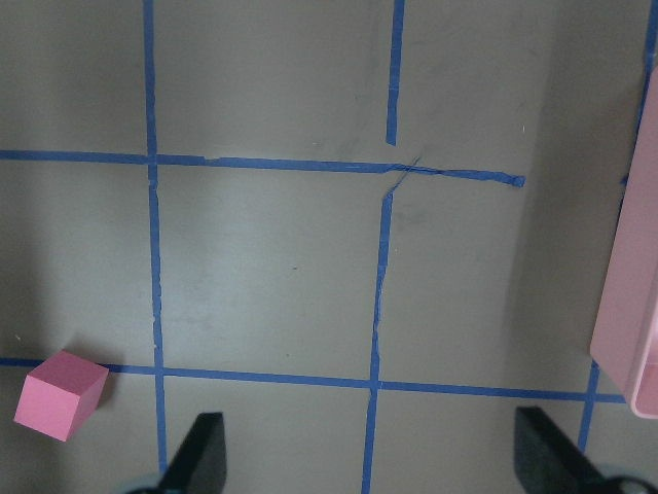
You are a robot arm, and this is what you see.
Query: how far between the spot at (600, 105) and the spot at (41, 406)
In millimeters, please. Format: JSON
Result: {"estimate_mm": 647}
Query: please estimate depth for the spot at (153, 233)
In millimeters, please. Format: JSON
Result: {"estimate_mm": 511}
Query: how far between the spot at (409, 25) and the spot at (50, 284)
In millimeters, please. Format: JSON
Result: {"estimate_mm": 472}
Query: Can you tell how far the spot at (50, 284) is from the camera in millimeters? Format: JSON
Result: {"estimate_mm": 532}
